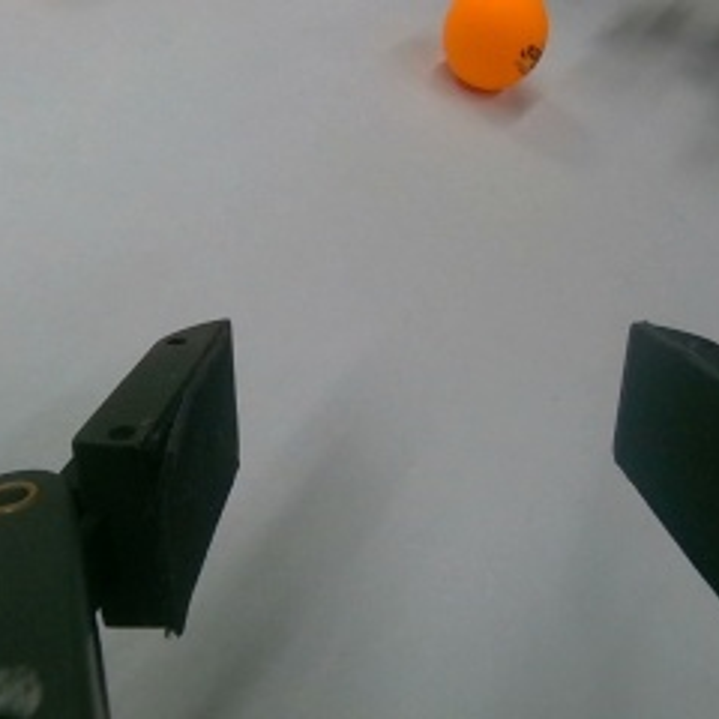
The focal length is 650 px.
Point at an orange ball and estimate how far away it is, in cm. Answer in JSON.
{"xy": [495, 37], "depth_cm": 23.6}
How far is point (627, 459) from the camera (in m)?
0.103
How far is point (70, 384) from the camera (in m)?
0.151
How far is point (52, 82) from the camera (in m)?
0.208
